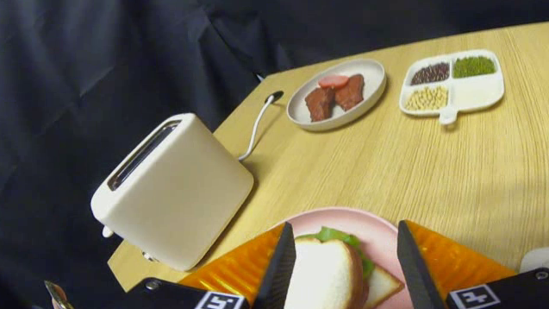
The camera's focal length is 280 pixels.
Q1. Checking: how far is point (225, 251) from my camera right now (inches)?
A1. 15.3

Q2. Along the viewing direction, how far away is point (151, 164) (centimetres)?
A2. 33.4

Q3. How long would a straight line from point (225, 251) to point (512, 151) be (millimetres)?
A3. 395

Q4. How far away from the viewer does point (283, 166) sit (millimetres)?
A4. 467

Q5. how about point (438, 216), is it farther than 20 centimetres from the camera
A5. Yes.

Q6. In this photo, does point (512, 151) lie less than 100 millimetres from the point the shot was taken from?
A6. No.

